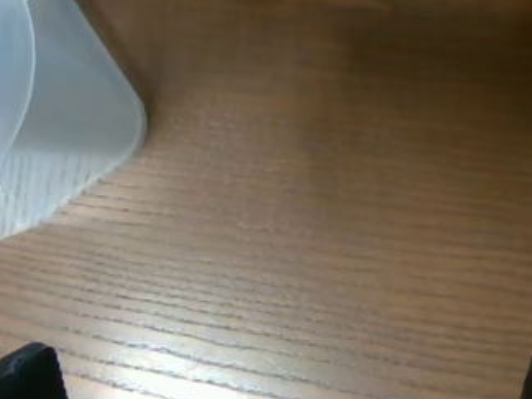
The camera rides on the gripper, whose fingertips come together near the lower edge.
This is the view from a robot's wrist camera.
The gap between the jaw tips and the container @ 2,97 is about 70 millimetres.
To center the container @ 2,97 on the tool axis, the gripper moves 46 millimetres left and 50 millimetres up.
